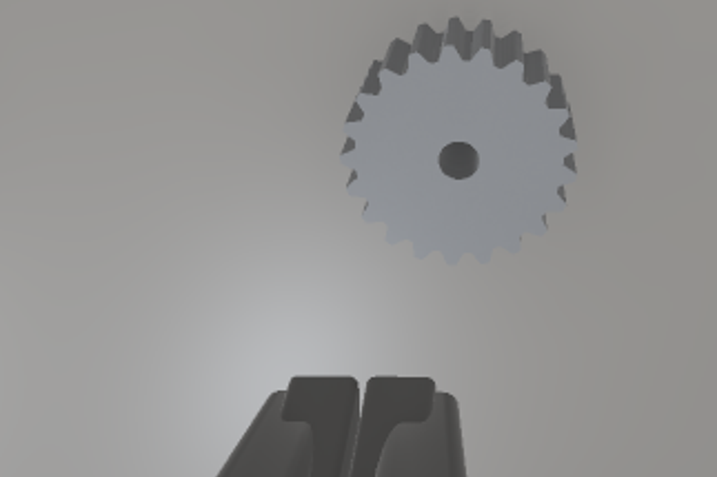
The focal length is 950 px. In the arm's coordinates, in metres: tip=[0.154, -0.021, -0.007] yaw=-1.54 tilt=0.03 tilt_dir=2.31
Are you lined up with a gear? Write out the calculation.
Gear: pixel (476, 112)
Spot straight below the gripper: (425, 124)
Offset right in the image ~ 0.009 m
Offset up in the image ~ 0.003 m
Image right, in the arm's axes = (cos(yaw), sin(yaw)) = (cos(-1.54), sin(-1.54)) = (0.031, -1.000)
Image up, in the arm's axes = (-sin(yaw), cos(yaw)) = (1.000, 0.031)
Move = offset right * image right + offset up * image up = 0.009 * (0.031, -1.000) + 0.003 * (1.000, 0.031) = (0.003, -0.009) m
Target = tip + move = (0.154, -0.021) + (0.003, -0.009) = (0.157, -0.030) m
Distance to move = sqrt(0.003**2 + (-0.009)**2) = 0.009 m
Lined up (within 0.02 m)? 0.009 < 0.02, so yes
